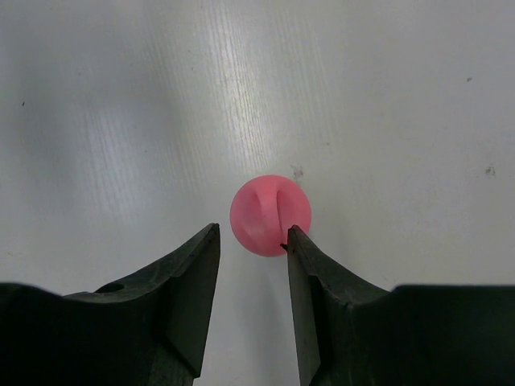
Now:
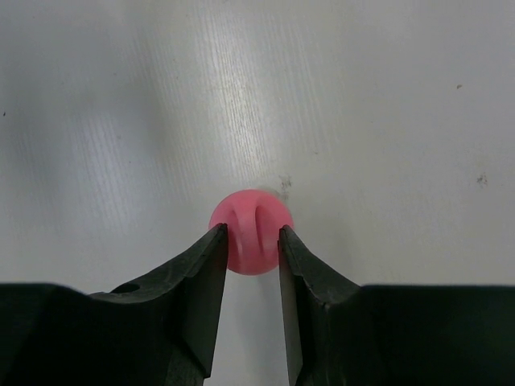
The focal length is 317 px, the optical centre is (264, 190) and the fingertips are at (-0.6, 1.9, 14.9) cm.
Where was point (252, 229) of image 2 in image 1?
[274, 212]
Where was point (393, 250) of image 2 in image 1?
[401, 240]
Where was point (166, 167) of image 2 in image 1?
[181, 157]
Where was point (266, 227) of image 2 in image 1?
[286, 211]
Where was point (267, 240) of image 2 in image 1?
[285, 225]
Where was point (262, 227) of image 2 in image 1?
[282, 211]
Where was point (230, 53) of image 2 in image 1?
[244, 44]
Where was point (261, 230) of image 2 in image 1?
[281, 214]
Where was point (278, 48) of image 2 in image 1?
[292, 40]
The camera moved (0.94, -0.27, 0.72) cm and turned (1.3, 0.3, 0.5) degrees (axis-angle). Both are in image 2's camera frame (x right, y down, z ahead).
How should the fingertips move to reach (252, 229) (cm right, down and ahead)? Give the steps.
Match in image 1: (274, 212)
Lens distortion: small
Without the rotation = (274, 212) rotated by (-1.3, -0.3, -0.5) degrees = (273, 219)
Shift in x = 273 - 252 = 21 px
Pixels from centre = 273 - 264 = 9 px
Depth = (focal length * move right - pixels from centre * move ahead) / shift = (317 * 0.94 - 9 * 0.72) / 21 = (297.98 - 6.48) / 21 = 291.5 / 21 = 13.9 cm
Right of the camera = (x - centre x) * depth / focal length = (252 - 264) * 13.9 / 317 = -0.5 cm
Down from the camera = (y - centre y) * depth / focal length = (229 - 190) * 13.9 / 317 = 1.7 cm
From the fingertips = (right, down, depth) - fingertips = (-0.5, 1.7, 13.9) - (-0.6, 1.9, 14.9) = (0.1, -0.2, -1.0) cm
Would the fingertips close on that exact spot? yes
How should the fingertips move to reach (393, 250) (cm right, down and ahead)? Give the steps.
Match in image 1: (401, 240)
Lens distortion: small
Without the rotation = (401, 240) rotated by (-1.3, -0.3, -0.5) degrees = (400, 246)
Shift in x = 400 - 393 = 7 px, too small to triangulate
Depth ~ 26.9 cm
Right of the camera = (x - centre x) * depth / focal length = (393 - 264) * 26.9 / 317 = 10.9 cm
Down from the camera = (y - centre y) * depth / focal length = (250 - 190) * 26.9 / 317 = 5.1 cm
From the fingertips = (right, down, depth) - fingertips = (10.9, 5.1, 26.9) - (-0.6, 1.9, 14.9) = (11.5, 3.2, 12.0) cm
Would the fingertips close on that exact spot? no
